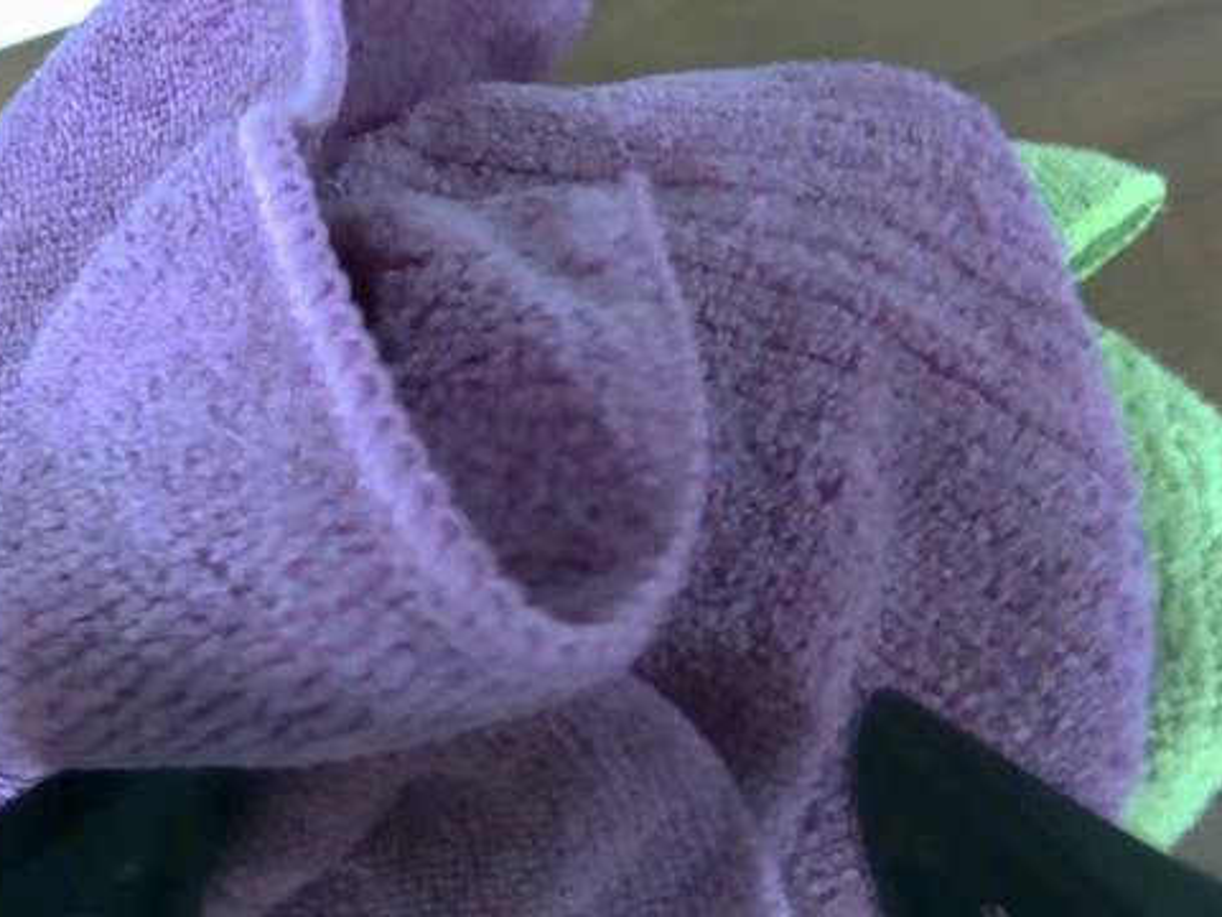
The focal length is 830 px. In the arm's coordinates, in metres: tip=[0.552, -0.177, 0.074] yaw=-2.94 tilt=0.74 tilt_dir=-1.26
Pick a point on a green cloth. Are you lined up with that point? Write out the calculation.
Green cloth: pixel (1192, 587)
Going straight down, the gripper lands at: (523, 758)
Gap right in the picture ≈ 0.093 m
Gap up in the picture ≈ 0.023 m
Picture right, in the arm's axes = (cos(yaw), sin(yaw)) = (cos(-2.94), sin(-2.94)) = (-0.980, -0.200)
Picture up, in the arm's axes = (-sin(yaw), cos(yaw)) = (0.200, -0.980)
Move = gap right · picture right + gap up · picture up = 0.093 · (-0.980, -0.200) + 0.023 · (0.200, -0.980) = (-0.087, -0.041) m
Target = tip + move = (0.552, -0.177) + (-0.087, -0.041) = (0.465, -0.218) m
Length of the move = √((-0.087)² + (-0.041)²) = 0.096 m
Lined up (within 0.02 m)? 0.096 ≥ 0.02, so no
